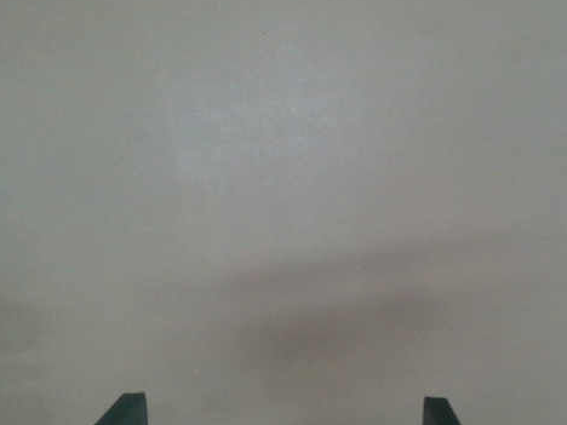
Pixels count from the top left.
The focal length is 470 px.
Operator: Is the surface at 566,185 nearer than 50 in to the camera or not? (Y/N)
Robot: Y
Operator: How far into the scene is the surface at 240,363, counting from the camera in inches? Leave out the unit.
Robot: 24.6
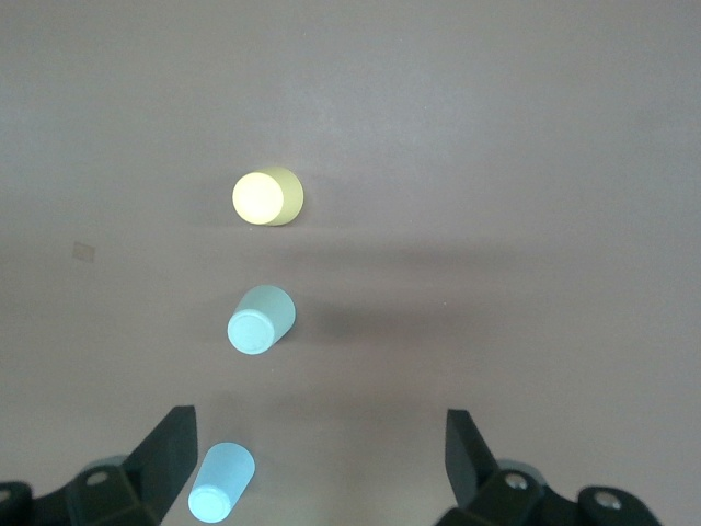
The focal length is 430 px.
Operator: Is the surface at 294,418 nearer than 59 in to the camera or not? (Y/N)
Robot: Y
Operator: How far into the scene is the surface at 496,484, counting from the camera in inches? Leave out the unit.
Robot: 4.1
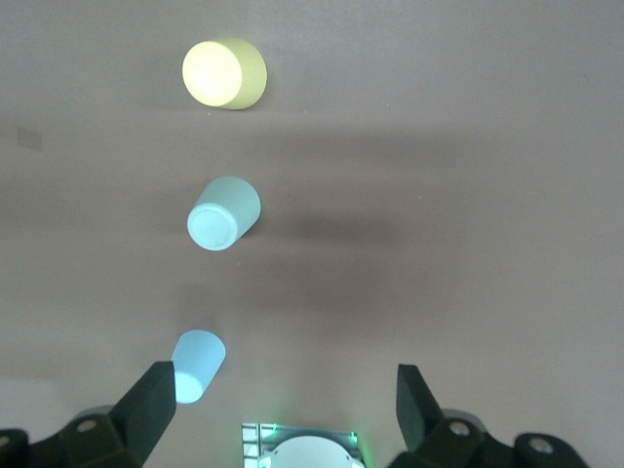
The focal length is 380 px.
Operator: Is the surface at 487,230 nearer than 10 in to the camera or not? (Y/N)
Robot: N
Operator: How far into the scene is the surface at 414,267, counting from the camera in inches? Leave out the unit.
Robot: 20.0
